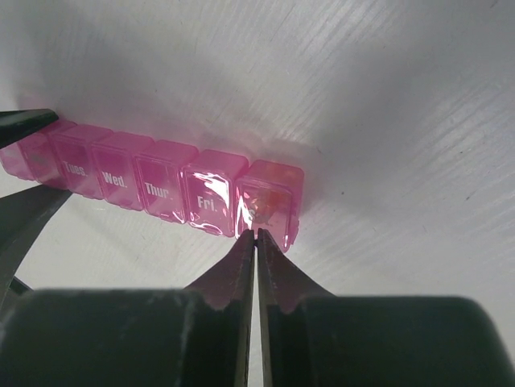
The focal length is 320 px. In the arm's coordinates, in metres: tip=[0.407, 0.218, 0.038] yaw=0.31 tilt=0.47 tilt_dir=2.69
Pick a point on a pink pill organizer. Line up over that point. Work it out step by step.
Pink pill organizer: pixel (208, 189)
Where the gripper would land: (272, 206)
Offset right in the picture ≈ -0.025 m
Offset up in the picture ≈ 0.017 m
Picture right, in the arm's axes = (cos(yaw), sin(yaw)) = (cos(0.31), sin(0.31)) = (0.952, 0.305)
Picture up, in the arm's axes = (-sin(yaw), cos(yaw)) = (-0.305, 0.952)
Move = offset right × picture right + offset up × picture up = -0.025 × (0.952, 0.305) + 0.017 × (-0.305, 0.952) = (-0.029, 0.009) m
Goal = tip + move = (0.407, 0.218) + (-0.029, 0.009) = (0.378, 0.227) m
Length of the move = √((-0.029)² + 0.009²) = 0.030 m
Already lined up (within 0.02 m)? 0.030 ≥ 0.02, so no
